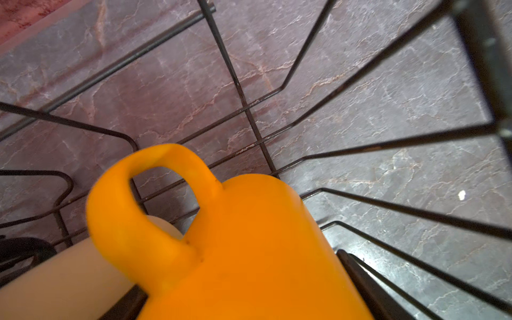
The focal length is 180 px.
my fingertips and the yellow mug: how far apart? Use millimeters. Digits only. 49
